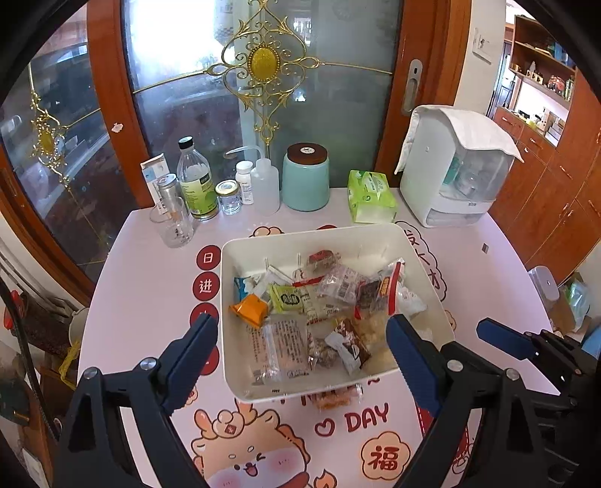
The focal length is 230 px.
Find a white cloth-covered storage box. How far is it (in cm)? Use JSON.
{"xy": [456, 176], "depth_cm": 41.5}
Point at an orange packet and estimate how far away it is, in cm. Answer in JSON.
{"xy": [250, 308], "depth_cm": 31.8}
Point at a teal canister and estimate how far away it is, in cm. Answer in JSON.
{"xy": [305, 176], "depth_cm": 45.1}
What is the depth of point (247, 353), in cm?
29.3
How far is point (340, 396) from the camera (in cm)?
27.3
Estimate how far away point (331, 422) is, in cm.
26.2
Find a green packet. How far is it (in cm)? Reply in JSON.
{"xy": [287, 298], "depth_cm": 34.7}
